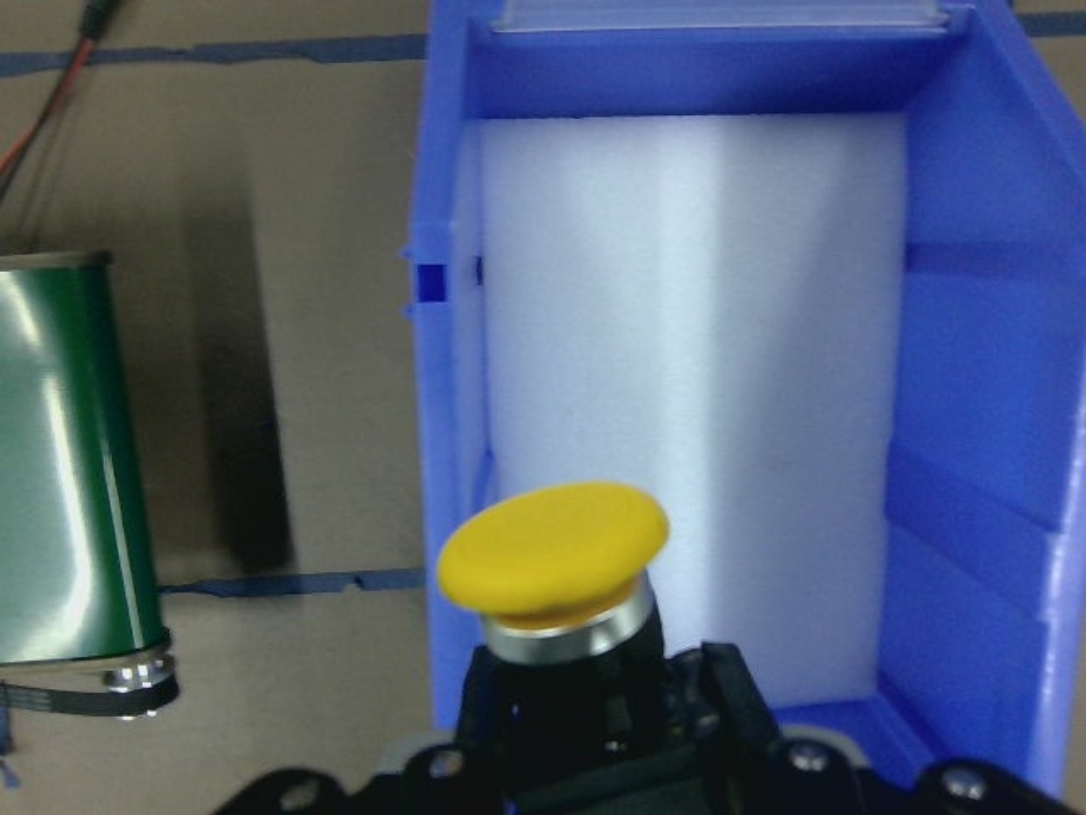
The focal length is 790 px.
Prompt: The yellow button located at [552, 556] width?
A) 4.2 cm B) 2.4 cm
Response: A

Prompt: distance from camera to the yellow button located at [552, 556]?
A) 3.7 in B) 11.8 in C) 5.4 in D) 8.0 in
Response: C

